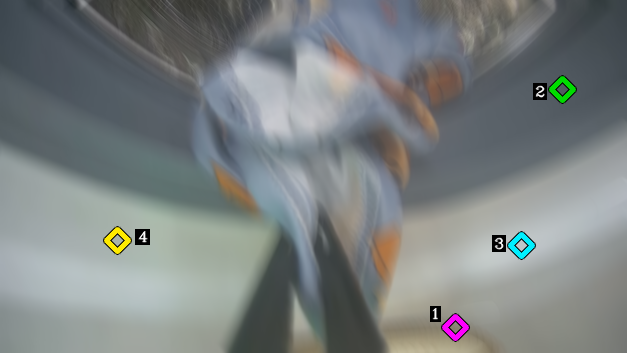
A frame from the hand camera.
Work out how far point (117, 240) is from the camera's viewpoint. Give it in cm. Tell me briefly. Its depth is about 12.3 centimetres.
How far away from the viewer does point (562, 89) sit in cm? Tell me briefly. It's roughly 10.4 centimetres from the lens.
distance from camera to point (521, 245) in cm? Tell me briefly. I'd estimate 16.0 centimetres.
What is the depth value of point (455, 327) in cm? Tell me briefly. About 24.9 centimetres.
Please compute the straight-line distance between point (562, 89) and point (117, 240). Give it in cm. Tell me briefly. I'd say 23.3 centimetres.
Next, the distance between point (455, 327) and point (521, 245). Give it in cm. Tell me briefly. Best guess: 14.2 centimetres.
